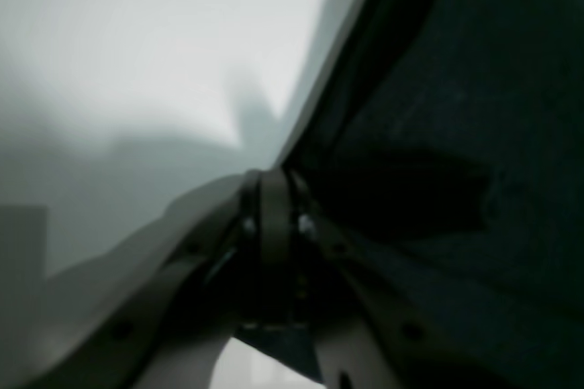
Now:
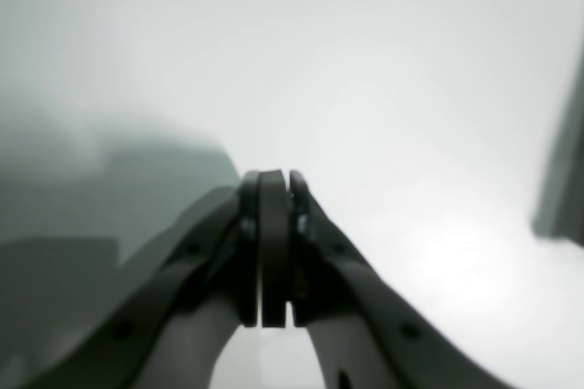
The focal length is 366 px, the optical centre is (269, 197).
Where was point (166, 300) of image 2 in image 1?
on the gripper
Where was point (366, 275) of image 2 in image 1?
on the gripper
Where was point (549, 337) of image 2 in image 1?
out of view
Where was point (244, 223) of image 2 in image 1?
on the gripper
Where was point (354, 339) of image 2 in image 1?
on the gripper
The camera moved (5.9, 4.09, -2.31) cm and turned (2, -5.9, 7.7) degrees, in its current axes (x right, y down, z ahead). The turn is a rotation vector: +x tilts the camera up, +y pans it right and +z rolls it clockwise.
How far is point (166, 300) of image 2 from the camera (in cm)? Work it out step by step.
Same point in image 1: it moves with the camera, so can't triangulate
Depth ≈ 6.9 cm
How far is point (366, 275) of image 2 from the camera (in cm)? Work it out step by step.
Same point in image 1: it moves with the camera, so can't triangulate
Depth ≈ 7.5 cm
